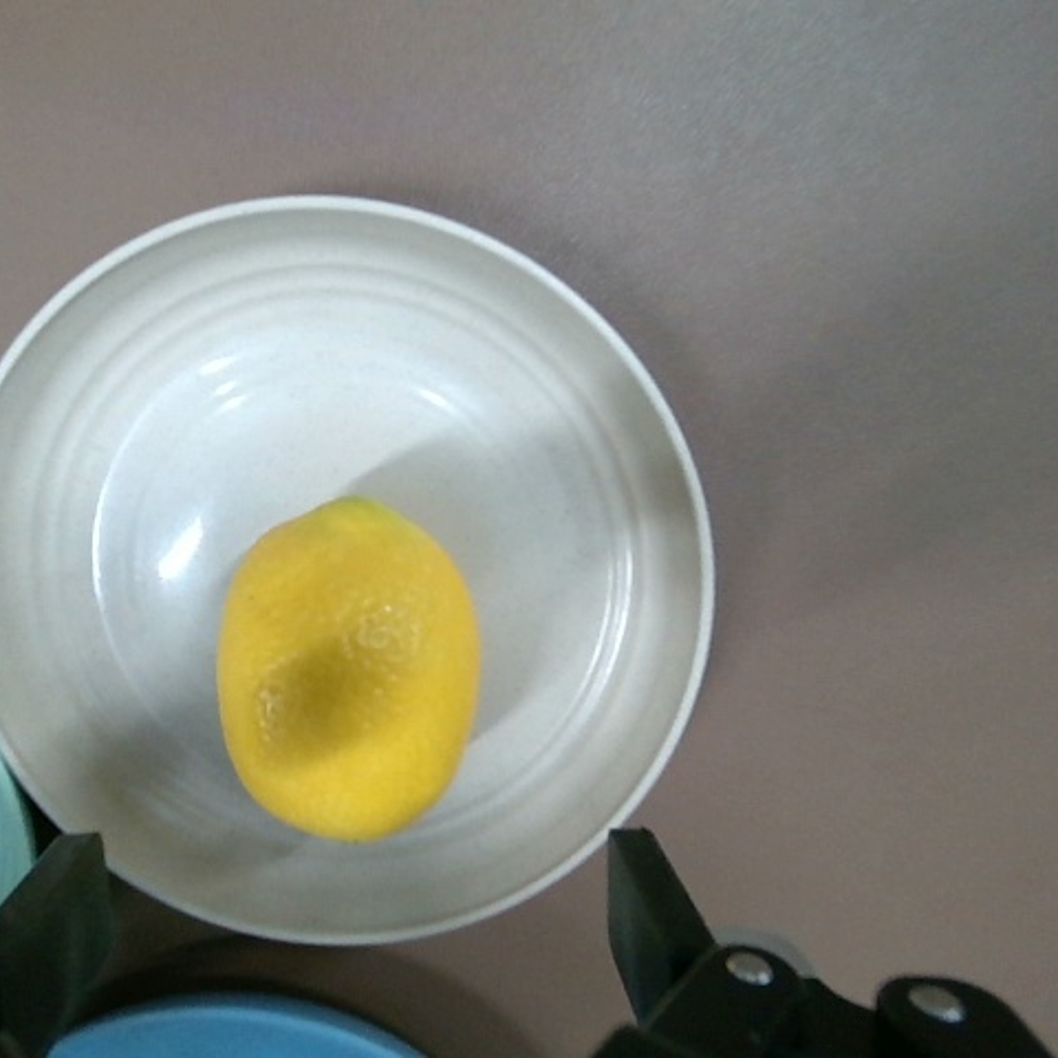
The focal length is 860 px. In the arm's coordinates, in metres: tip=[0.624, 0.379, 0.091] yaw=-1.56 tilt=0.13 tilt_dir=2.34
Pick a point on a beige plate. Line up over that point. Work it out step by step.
Beige plate: pixel (541, 439)
Going straight down, the gripper lands at: (371, 797)
Offset right in the image: about 0.038 m
Offset up in the image: about 0.070 m
Image right, in the arm's axes = (cos(yaw), sin(yaw)) = (cos(-1.56), sin(-1.56)) = (0.011, -1.000)
Image up, in the arm's axes = (-sin(yaw), cos(yaw)) = (1.000, 0.011)
Move = offset right * image right + offset up * image up = 0.038 * (0.011, -1.000) + 0.070 * (1.000, 0.011) = (0.070, -0.037) m
Target = tip + move = (0.624, 0.379) + (0.070, -0.037) = (0.694, 0.342) m
Length of the move = sqrt(0.070^2 + (-0.037)^2) = 0.079 m
Lined up before the move (within 0.02 m)? 0.079 >= 0.02, so no
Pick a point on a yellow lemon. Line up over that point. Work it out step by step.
Yellow lemon: pixel (349, 668)
Going straight down, the gripper lands at: (371, 797)
Offset right in the image: about -0.004 m
Offset up in the image: about 0.028 m
Image right, in the arm's axes = (cos(yaw), sin(yaw)) = (cos(-1.56), sin(-1.56)) = (0.011, -1.000)
Image up, in the arm's axes = (-sin(yaw), cos(yaw)) = (1.000, 0.011)
Move = offset right * image right + offset up * image up = -0.004 * (0.011, -1.000) + 0.028 * (1.000, 0.011) = (0.028, 0.004) m
Target = tip + move = (0.624, 0.379) + (0.028, 0.004) = (0.652, 0.383) m
Length of the move = sqrt(0.028^2 + 0.004^2) = 0.028 m
Lined up before the move (within 0.02 m)? 0.028 >= 0.02, so no
